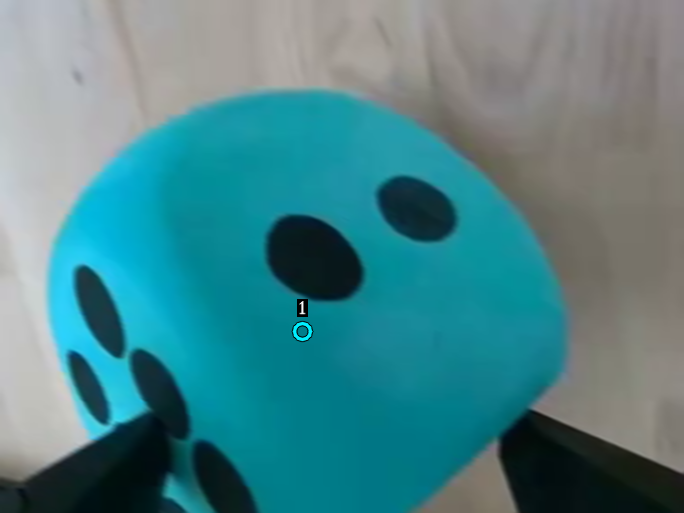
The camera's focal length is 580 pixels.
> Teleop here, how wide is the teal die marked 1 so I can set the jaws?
The teal die marked 1: about 68 mm.
